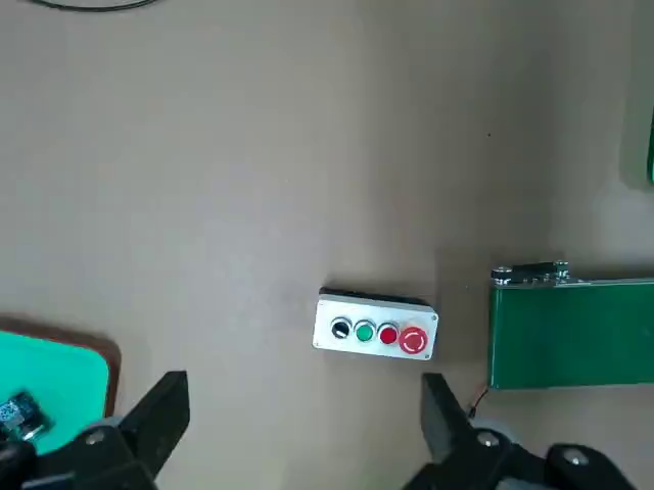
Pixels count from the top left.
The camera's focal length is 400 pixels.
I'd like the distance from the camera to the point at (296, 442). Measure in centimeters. 65.8
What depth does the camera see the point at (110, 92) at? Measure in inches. 22.2
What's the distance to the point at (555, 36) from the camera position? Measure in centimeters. 55.5
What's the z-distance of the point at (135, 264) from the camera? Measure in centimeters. 60.6
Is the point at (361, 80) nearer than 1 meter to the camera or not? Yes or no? yes
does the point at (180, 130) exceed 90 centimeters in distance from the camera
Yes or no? no
